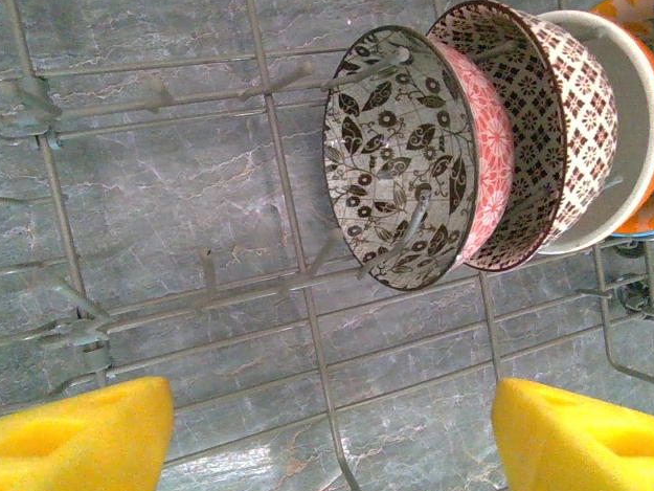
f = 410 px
Would you say pixel (279, 59) or pixel (593, 403) is farther from the camera? Answer in a sentence.
=> Out of pixel (279, 59) and pixel (593, 403), the one further from the camera is pixel (279, 59).
Report the depth value at pixel (102, 147). A rough figure will do. Answer in a sentence.
=> The camera sees pixel (102, 147) at a depth of 23 cm.
what depth is pixel (410, 196) at
A rough figure will do. Answer in a sentence.
=> The distance from the camera to pixel (410, 196) is 24 cm.
How far is pixel (230, 260) from me, looking through this camera? A rough figure will do. Answer in a sentence.
=> The camera sees pixel (230, 260) at a depth of 25 cm.
